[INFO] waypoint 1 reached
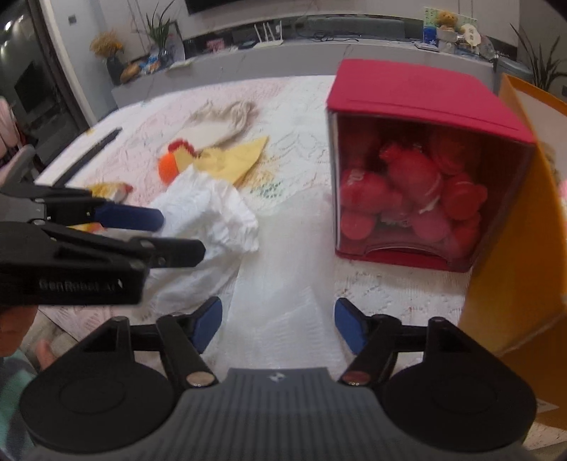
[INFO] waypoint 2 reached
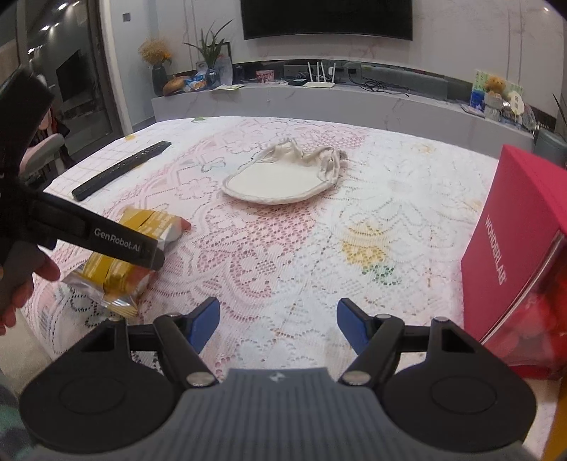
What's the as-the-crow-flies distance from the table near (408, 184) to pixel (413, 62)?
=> 58.7 in
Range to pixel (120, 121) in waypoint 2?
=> 77.6 in
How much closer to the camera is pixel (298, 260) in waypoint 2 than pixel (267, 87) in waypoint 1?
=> 9.2 in
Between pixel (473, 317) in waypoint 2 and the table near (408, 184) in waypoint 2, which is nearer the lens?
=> pixel (473, 317) in waypoint 2
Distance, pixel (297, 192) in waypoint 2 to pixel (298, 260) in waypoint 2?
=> 4.1 in
